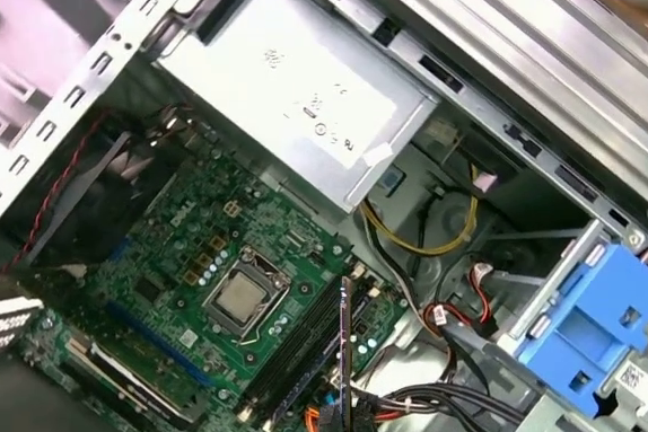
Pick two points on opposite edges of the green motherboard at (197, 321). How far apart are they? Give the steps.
Actual size ≈ 24.3 cm
Endpoints: (112, 423), (295, 205)
Apparent size = sqrt((295 - 112)^2 + (423 - 205)^2) = 285 px
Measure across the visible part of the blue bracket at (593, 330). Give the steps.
Actual size ≈ 8.0 cm
Endpoints: (550, 387), (643, 264)
Apparent size = sqrt((643 - 550)^2 + (387 - 264)^2) = 154 px
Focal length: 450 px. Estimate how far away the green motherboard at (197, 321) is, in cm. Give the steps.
Distance = focal length * actual size / apparent size = 450 * 24.3 / 285 = 38.4 cm
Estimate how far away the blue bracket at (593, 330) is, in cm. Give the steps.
Distance = focal length * actual size / apparent size = 450 * 8.0 / 154 = 23.4 cm
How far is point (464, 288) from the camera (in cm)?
38.8
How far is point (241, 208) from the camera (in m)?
0.38
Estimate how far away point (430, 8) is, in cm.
22.6
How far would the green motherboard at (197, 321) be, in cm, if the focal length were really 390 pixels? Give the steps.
Distance = focal length * actual size / apparent size = 390 * 24.3 / 285 = 33.3 cm
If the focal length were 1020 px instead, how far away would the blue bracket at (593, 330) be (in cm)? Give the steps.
Distance = focal length * actual size / apparent size = 1020 * 8.0 / 154 = 53.0 cm
